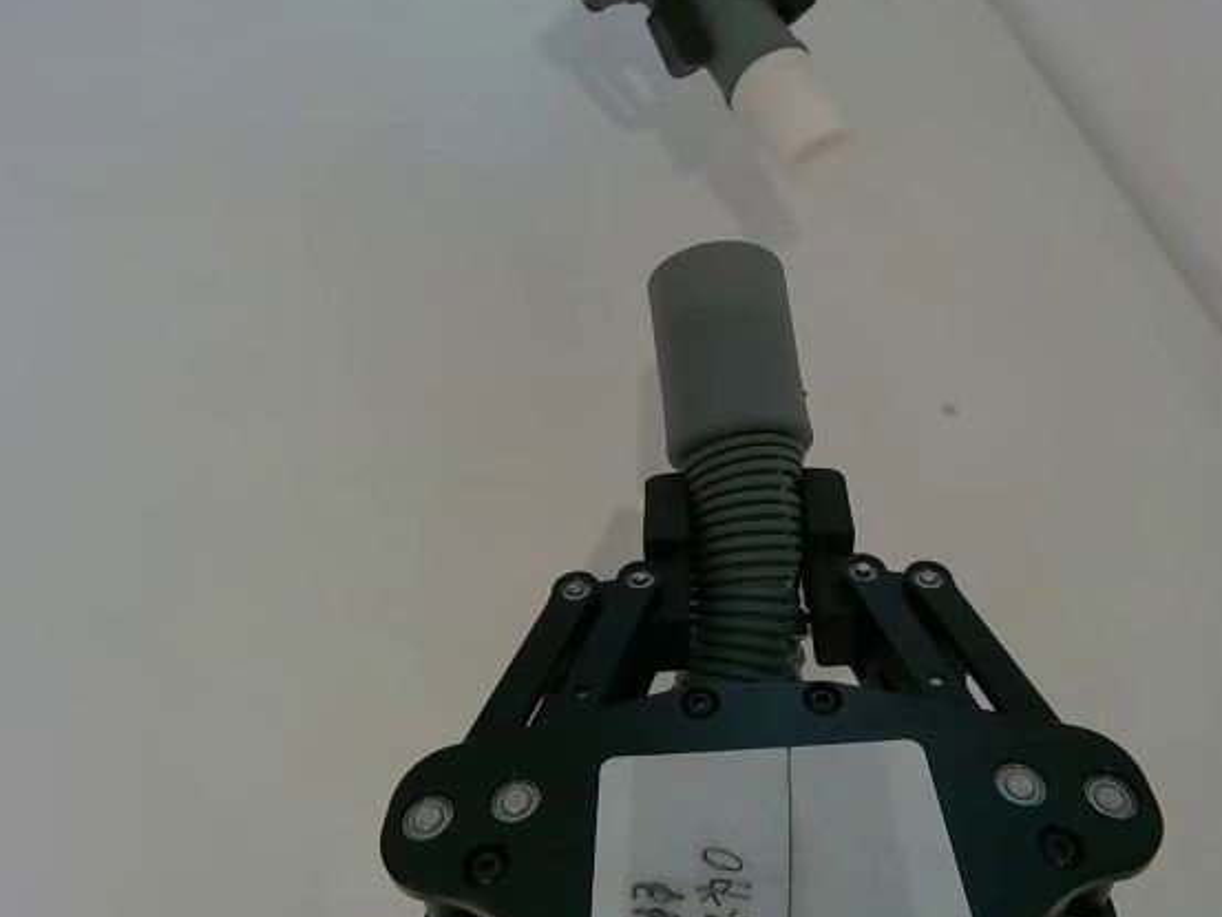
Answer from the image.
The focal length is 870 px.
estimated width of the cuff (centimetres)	2.7
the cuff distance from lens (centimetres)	16.9
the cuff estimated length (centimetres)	4.0
